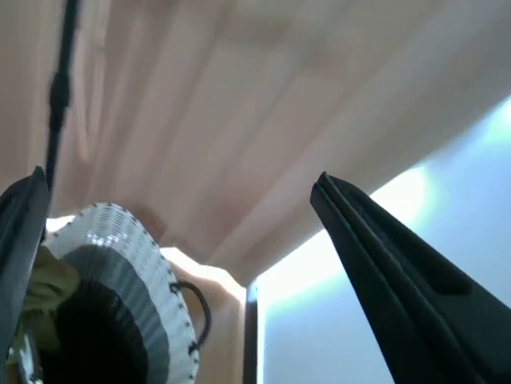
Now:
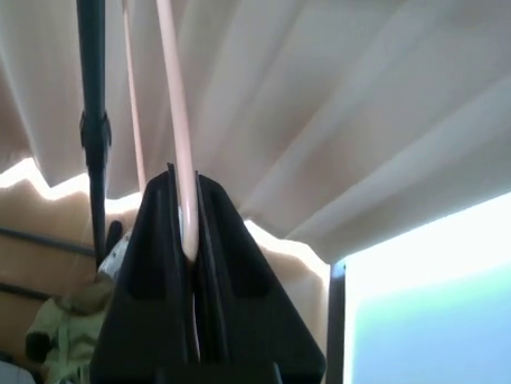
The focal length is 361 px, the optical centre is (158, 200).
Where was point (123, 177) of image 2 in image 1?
[63, 195]
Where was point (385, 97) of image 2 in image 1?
[271, 123]
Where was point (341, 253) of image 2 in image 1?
[253, 276]
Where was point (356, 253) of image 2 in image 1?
[265, 276]
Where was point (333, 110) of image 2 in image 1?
[236, 132]
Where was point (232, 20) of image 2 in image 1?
[161, 51]
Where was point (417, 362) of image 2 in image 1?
[313, 357]
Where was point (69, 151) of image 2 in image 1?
[16, 166]
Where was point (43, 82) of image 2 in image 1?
[3, 92]
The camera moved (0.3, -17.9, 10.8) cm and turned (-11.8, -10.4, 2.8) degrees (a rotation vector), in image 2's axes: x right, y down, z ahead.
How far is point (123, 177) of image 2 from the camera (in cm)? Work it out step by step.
Same point in image 1: (63, 195)
Lens distortion: small
Without the rotation = (63, 195) rotated by (11.8, 10.4, -2.8) degrees = (127, 124)
Shift in y = 124 - 177 = -53 px
Pixels from centre = 124 - 200 = -76 px
Depth = (focal length × move down - pixels from centre × move ahead) / shift = (361 × (-17.9) - (-76) × 10.8) / (-53) = (-6461.9 - (-820.8)) / (-53) = -5641.1 / (-53) = 106.4 cm
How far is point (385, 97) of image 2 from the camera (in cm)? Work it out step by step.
Same point in image 1: (271, 123)
Lens distortion: small
Without the rotation = (271, 123) rotated by (11.8, 10.4, -2.8) degrees = (354, 22)
Shift in y = 22 - 97 = -75 px
Pixels from centre = 22 - 200 = -178 px
Depth = (focal length × move down - pixels from centre × move ahead) / shift = (361 × (-17.9) - (-178) × 10.8) / (-75) = (-6461.9 - (-1922.4)) / (-75) = -4539.5 / (-75) = 60.5 cm
